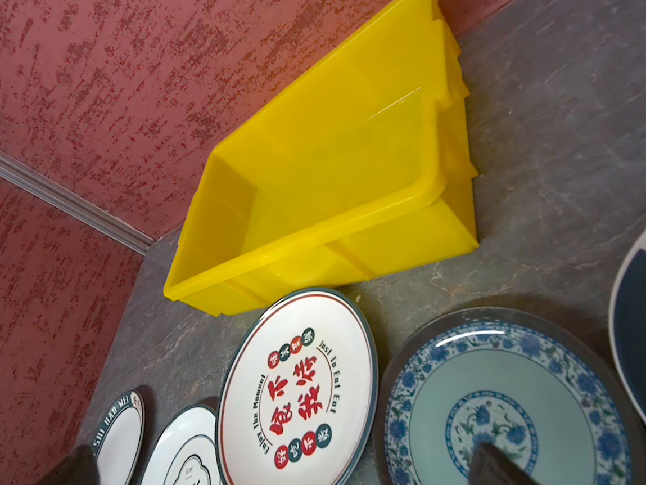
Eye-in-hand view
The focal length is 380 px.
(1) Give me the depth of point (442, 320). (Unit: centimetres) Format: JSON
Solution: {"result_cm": 29.4}
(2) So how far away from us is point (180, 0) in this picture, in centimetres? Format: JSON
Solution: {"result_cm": 47.2}
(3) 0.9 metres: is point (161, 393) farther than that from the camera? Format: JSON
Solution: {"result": false}
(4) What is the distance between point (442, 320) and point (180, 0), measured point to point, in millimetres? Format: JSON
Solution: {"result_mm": 473}
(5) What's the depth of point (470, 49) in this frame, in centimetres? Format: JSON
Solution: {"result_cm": 44.2}
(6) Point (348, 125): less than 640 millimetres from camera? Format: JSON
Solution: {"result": true}
